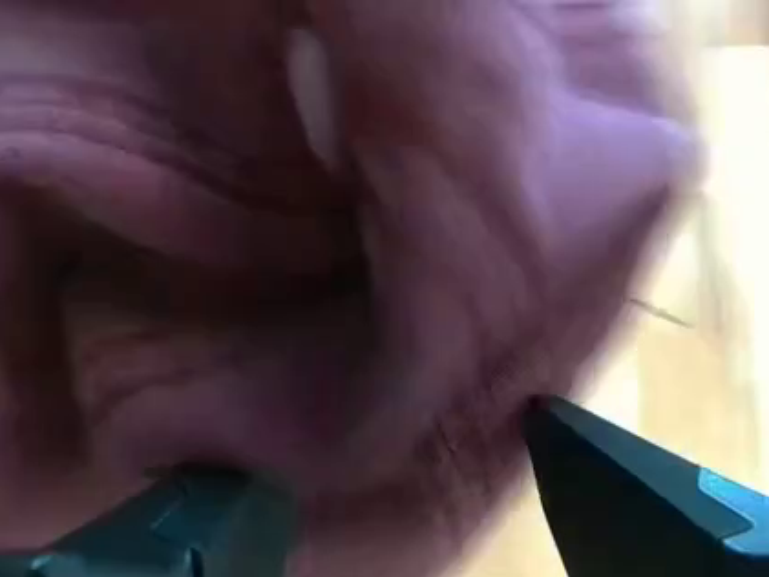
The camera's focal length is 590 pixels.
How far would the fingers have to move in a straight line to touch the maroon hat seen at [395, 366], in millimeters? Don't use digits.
twenty-four millimetres
